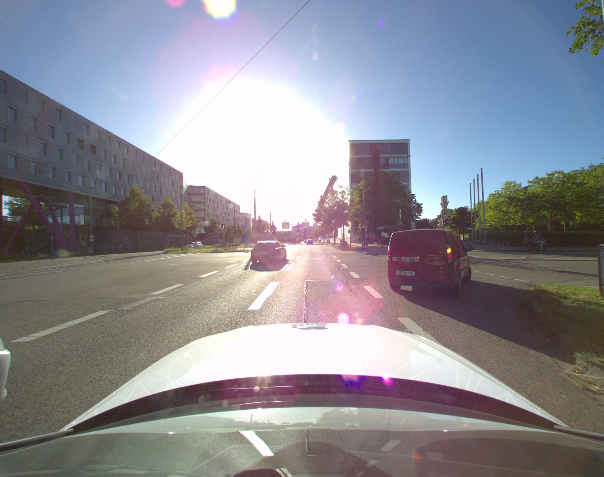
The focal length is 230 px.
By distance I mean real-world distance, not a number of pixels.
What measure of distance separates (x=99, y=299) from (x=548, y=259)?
22.0m

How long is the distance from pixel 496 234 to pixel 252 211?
34.7m

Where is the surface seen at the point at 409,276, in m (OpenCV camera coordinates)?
(2.61, 0.97, 5.74)

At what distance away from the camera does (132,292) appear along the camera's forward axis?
22.2 ft

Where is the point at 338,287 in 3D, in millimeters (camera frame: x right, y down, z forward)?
(1021, 1555, 7051)

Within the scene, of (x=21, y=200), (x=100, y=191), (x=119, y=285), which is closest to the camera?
(x=119, y=285)

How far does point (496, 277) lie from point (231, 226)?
2291 inches

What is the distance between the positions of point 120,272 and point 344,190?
3134 cm

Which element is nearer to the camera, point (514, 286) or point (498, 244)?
point (514, 286)

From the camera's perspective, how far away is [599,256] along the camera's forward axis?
5.00 m

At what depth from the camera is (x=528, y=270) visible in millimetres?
9995

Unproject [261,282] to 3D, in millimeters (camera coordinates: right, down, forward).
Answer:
(-1579, 1589, 8046)

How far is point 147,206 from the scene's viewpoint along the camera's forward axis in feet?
156

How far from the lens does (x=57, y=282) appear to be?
28.5 ft

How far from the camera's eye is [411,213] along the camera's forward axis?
4518 cm

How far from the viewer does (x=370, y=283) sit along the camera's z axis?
307 inches

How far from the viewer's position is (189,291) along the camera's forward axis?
683 cm

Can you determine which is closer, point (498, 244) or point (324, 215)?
point (498, 244)

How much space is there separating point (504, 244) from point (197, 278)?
31957mm

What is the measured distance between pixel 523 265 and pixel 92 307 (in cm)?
1729

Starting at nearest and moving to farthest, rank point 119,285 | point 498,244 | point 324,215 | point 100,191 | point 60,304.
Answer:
point 60,304 → point 119,285 → point 498,244 → point 324,215 → point 100,191

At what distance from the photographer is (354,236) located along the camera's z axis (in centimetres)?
5797

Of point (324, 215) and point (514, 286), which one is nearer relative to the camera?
point (514, 286)
